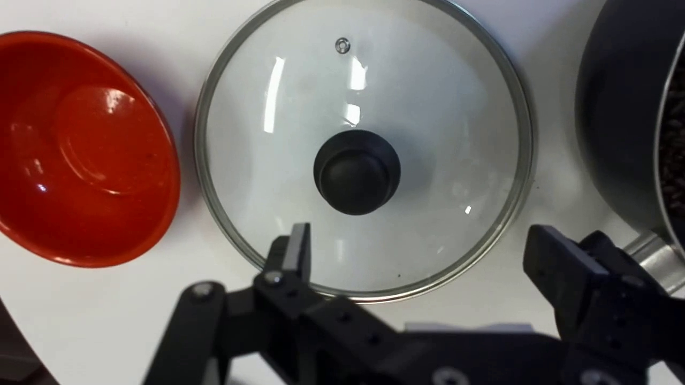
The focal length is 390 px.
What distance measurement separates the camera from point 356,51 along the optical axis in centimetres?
27.5

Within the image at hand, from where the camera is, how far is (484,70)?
0.896ft

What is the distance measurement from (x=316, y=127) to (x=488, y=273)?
7.48 inches

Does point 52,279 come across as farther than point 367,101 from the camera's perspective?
Yes

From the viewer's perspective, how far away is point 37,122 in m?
0.300

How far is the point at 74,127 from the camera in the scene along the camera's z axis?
307mm

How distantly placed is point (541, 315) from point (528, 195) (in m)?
0.116

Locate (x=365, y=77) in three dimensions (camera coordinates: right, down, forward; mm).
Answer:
(17, -82, 281)

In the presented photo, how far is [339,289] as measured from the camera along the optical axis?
1.150 ft

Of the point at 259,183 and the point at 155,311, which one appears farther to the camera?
the point at 155,311

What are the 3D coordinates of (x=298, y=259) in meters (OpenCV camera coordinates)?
(-0.014, 0.022, 0.129)

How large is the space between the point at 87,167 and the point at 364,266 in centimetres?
24.1

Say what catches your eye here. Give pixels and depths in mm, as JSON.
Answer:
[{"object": "red bowl", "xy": [89, 153], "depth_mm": 314}]

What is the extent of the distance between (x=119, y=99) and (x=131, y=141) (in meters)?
0.033

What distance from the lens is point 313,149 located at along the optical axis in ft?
0.992

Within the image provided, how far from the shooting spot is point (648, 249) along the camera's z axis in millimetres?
211

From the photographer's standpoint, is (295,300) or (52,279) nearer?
(295,300)

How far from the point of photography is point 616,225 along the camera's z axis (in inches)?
12.04
